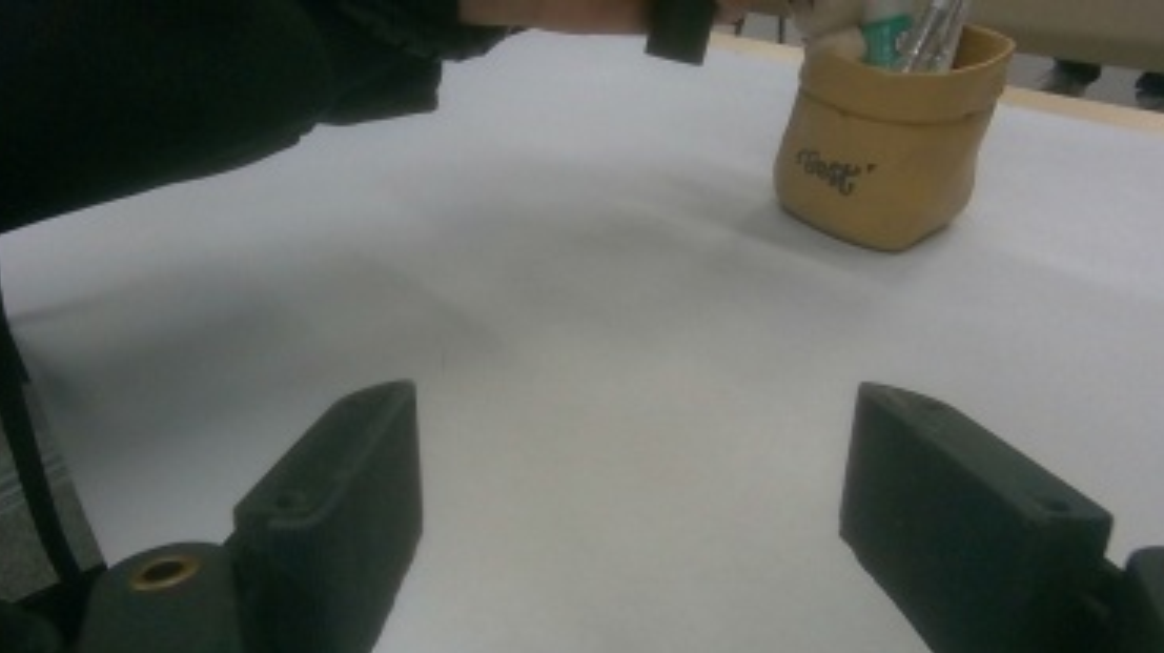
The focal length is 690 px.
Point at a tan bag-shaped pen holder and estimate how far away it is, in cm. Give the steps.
Pixel: (884, 134)
Edges: (796, 102), (975, 151)
Span in the image = sqrt((975 - 796)^2 + (151 - 102)^2) = 186 px
True span ≈ 7.5 cm
Depth = focal length * true span / span in the image = 690 * 7.5 / 186 = 27.8 cm
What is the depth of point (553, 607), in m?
0.185
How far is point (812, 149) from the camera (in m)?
0.297
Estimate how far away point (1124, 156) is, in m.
0.354
